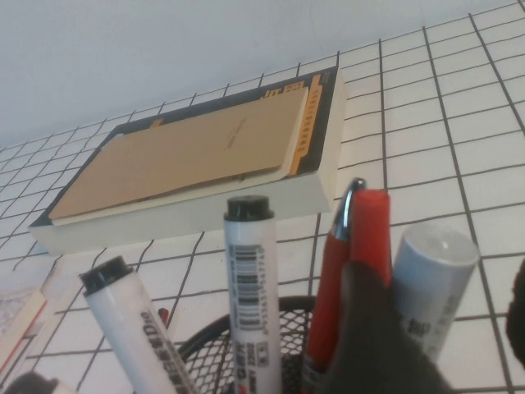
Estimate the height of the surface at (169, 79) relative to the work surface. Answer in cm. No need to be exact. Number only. 3
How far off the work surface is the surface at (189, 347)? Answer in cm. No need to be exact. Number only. 10
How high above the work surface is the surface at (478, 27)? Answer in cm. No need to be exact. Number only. 0
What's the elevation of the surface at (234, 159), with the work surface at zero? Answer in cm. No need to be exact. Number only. 4
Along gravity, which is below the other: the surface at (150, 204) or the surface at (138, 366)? surface at (150, 204)
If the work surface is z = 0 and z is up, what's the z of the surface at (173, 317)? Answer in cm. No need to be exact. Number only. 0
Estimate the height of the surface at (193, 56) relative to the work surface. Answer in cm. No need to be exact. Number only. 5
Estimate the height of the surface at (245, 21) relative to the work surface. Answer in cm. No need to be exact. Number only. 7
